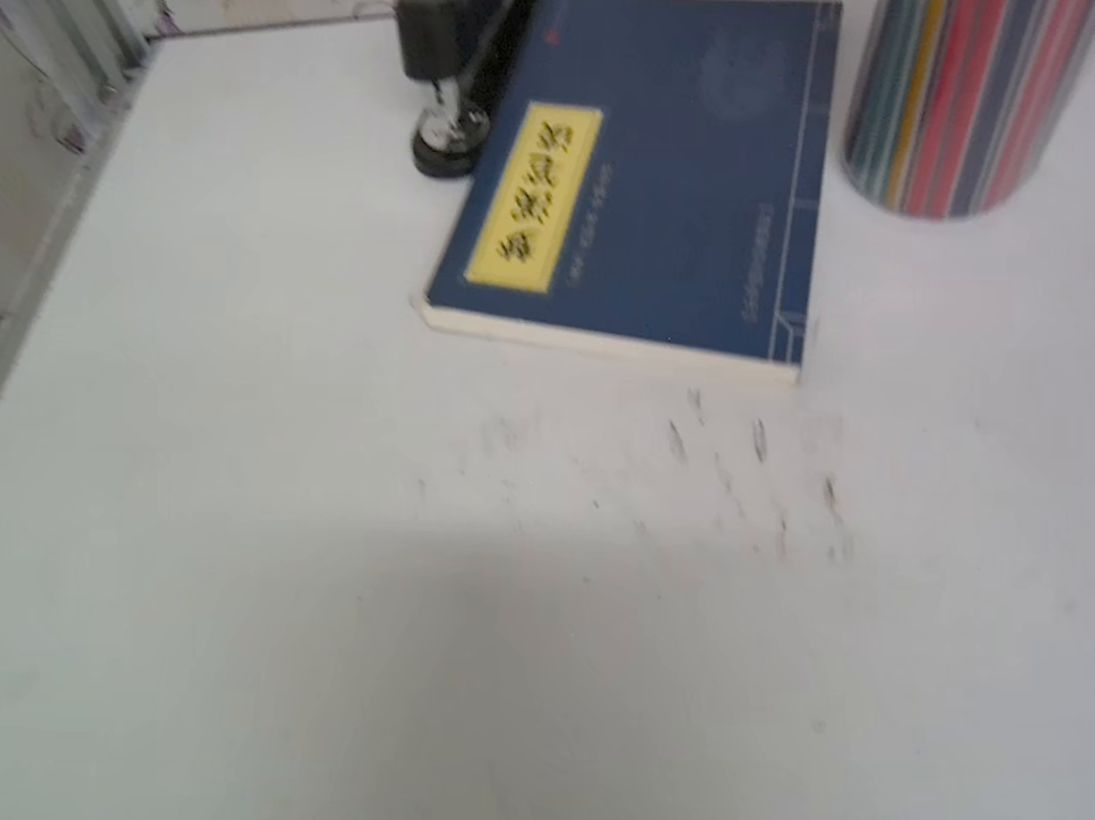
the yellow label located at (524, 233) width estimate (cm)	3.0
the yellow label located at (524, 233) distance to camera (cm)	26.3
